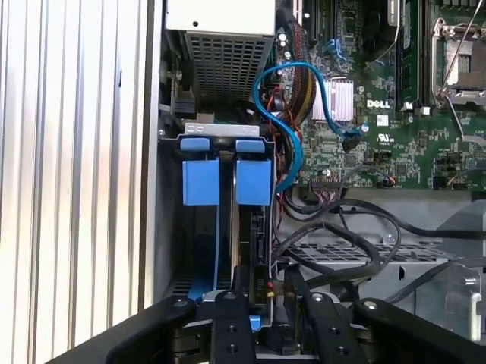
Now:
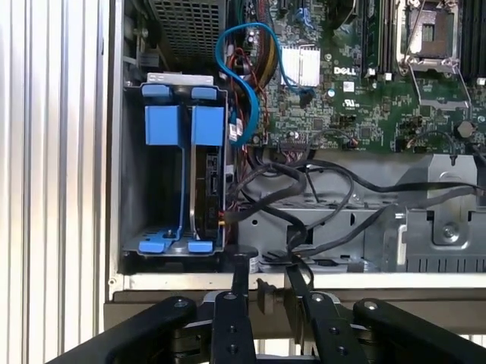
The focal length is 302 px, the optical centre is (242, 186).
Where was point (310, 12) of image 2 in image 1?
[341, 43]
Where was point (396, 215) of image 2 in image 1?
[467, 281]
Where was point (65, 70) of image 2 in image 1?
[80, 105]
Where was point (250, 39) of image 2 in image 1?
[279, 71]
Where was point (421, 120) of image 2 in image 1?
[461, 156]
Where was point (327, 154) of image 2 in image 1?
[360, 192]
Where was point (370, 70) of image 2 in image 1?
[406, 103]
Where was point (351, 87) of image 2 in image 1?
[385, 121]
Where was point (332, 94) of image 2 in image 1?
[366, 129]
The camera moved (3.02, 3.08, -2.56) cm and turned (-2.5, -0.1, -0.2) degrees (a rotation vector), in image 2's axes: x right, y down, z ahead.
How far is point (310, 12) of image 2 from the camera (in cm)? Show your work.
Match in image 1: (341, 43)
Lens distortion: small
Without the rotation = (341, 43) rotated by (2.5, 0.1, 0.2) degrees = (344, 27)
Parallax in x = 344 - 310 = 34 px
Pixels from centre = 344 - 242 = 102 px
Depth = (focal length * move right - pixels from centre * move ahead) / parallax = (302 * 3.02 - 102 * (-2.56)) / 34 = (912.04 - (-261.12)) / 34 = 1173.16 / 34 = 34.5 cm
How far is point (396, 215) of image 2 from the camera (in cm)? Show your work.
Match in image 1: (467, 281)
Lens distortion: small
Without the rotation = (467, 281) rotated by (2.5, 0.1, 0.2) degrees = (465, 268)
Parallax in x = 465 - 396 = 69 px
Pixels from centre = 465 - 242 = 223 px
Depth = (focal length * move right - pixels from centre * move ahead) / parallax = (302 * 3.02 - 223 * (-2.56)) / 69 = (912.04 - (-570.88)) / 69 = 1482.92 / 69 = 21.5 cm
